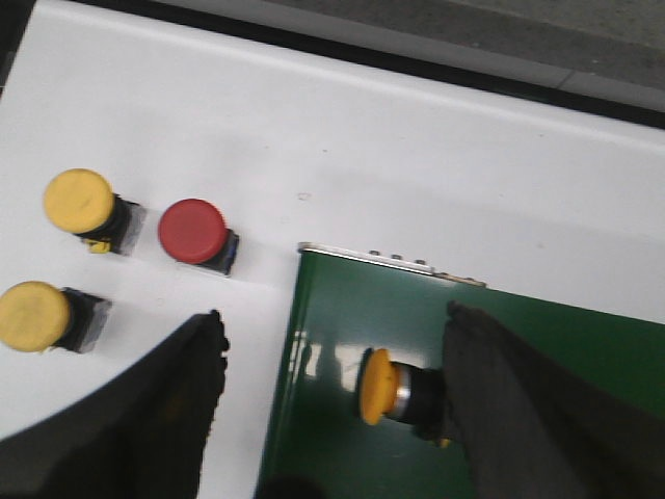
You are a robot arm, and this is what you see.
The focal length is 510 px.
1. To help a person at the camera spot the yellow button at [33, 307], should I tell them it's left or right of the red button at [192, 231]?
left
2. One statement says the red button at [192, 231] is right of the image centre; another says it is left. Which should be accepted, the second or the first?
the second
